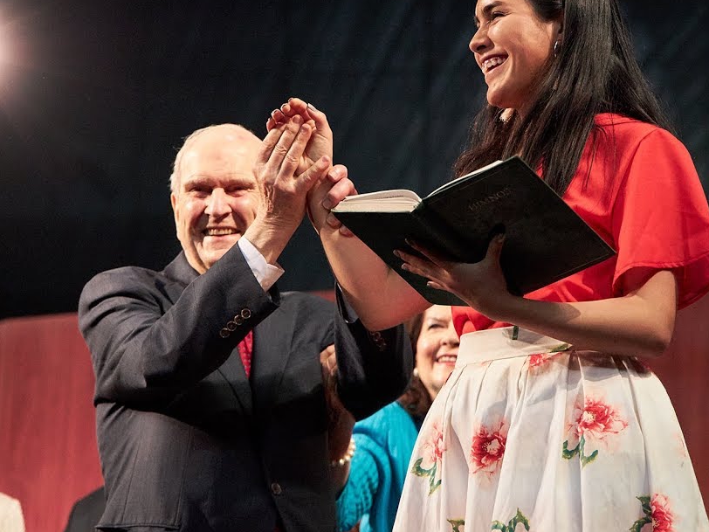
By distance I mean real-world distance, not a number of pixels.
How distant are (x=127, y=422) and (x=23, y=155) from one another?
670cm

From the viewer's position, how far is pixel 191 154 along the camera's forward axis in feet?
7.16

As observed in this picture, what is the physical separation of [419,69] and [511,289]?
20.5 feet

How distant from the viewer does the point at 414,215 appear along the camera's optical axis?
127 cm

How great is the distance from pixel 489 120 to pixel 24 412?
165 inches

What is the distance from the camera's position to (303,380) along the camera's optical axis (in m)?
2.02

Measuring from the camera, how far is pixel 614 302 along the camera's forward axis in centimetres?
133

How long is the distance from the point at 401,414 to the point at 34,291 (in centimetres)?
562

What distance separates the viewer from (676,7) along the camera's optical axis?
283 inches

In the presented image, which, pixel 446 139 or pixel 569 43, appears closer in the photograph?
pixel 569 43

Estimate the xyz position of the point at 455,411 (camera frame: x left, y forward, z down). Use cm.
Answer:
(-13, 141, 19)

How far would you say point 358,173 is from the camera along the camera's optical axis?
23.2 feet

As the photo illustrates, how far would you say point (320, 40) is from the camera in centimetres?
778

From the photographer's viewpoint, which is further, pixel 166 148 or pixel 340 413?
pixel 166 148

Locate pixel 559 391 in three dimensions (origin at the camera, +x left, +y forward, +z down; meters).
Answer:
(-0.25, 1.33, 0.15)

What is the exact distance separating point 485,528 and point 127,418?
872 millimetres

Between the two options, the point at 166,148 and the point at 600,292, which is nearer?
the point at 600,292

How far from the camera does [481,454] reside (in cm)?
136

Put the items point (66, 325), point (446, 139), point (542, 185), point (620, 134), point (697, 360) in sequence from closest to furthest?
point (542, 185), point (620, 134), point (697, 360), point (66, 325), point (446, 139)

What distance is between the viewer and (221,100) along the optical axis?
774cm

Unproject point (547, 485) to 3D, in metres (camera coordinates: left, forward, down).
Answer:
(-0.23, 1.30, 0.26)

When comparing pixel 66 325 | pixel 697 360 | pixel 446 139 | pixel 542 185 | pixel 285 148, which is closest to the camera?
pixel 542 185

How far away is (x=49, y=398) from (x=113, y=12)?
11.8 feet
